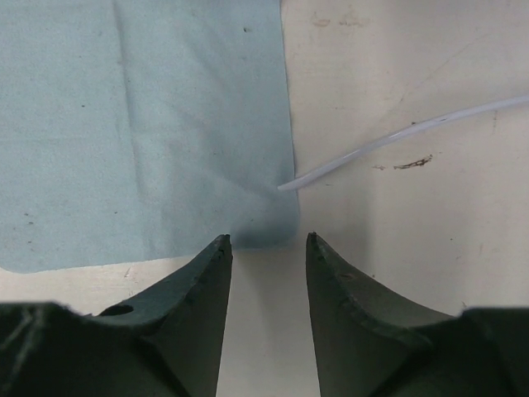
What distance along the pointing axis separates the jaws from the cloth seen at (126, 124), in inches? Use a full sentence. In the pointing direction, the distance still to close between the jaws and the cloth seen at (126, 124) is 1.6 in.
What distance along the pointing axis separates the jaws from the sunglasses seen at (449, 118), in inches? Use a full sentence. In the pointing direction, the distance still to close between the jaws and the sunglasses seen at (449, 118) is 1.8 in.
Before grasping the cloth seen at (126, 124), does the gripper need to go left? Yes
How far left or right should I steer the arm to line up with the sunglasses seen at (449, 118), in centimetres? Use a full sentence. Centering the tool tip on the sunglasses seen at (449, 118) calls for a sideways translation of 8.0 cm right.
